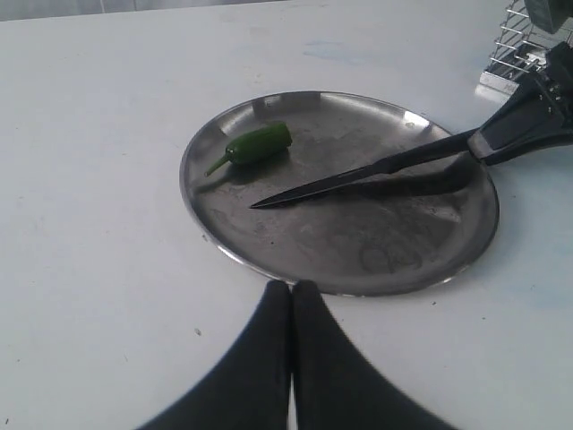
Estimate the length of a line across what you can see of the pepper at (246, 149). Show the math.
Real span ~ 2.6 cm
Opposite edges: (241, 135), (251, 164)
Span in pixels = sqrt((251 - 241)**2 + (164 - 135)**2) = 31 px
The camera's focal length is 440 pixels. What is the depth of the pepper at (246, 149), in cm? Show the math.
Depth = focal length * real span / span in pixels = 440 * 2.6 / 31 = 36.9 cm
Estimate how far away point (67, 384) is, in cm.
22.6
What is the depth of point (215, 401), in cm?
6.6
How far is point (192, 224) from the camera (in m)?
0.324
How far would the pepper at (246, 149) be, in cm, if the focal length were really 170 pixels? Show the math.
Depth = focal length * real span / span in pixels = 170 * 2.6 / 31 = 14.3 cm
